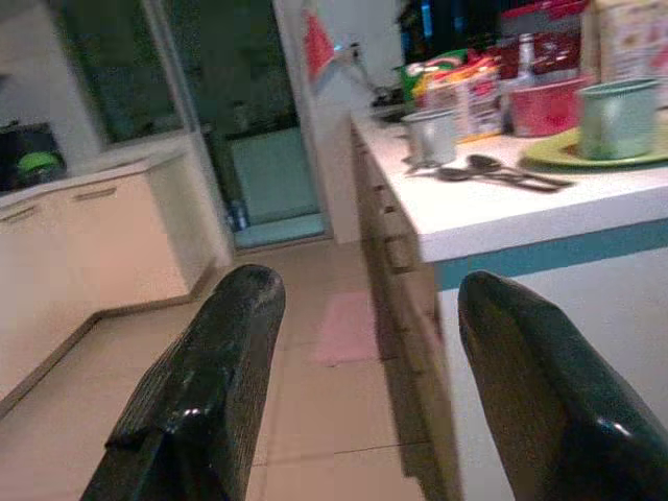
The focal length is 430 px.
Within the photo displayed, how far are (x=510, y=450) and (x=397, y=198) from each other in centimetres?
51.7

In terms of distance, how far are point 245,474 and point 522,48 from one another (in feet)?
2.805

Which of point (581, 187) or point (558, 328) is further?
point (581, 187)

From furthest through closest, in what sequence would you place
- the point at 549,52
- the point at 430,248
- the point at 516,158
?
1. the point at 549,52
2. the point at 516,158
3. the point at 430,248

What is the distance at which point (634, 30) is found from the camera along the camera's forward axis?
64.4cm

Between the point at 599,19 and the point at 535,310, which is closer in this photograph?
the point at 535,310

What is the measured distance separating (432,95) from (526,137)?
0.179 m

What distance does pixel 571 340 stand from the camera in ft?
0.222

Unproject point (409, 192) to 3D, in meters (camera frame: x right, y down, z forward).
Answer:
(0.096, -0.082, 0.571)

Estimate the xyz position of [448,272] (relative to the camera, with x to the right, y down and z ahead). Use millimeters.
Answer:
(115, 20, 444)

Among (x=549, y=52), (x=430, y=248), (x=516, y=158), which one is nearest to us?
(x=430, y=248)

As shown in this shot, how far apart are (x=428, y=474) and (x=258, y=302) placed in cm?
105.9

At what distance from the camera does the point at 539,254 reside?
1.414ft

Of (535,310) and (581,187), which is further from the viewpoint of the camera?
(581,187)

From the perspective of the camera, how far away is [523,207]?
1.401ft

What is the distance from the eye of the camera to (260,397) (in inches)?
3.22

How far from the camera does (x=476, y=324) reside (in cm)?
9.2

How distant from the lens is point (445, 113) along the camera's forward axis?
63.7 centimetres

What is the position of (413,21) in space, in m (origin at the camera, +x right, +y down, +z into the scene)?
(0.169, -0.518, 0.937)

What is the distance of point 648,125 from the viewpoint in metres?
0.463

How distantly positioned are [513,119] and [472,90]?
3.55 inches

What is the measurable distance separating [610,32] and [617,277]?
44.4 centimetres

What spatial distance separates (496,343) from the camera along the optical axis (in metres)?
0.082
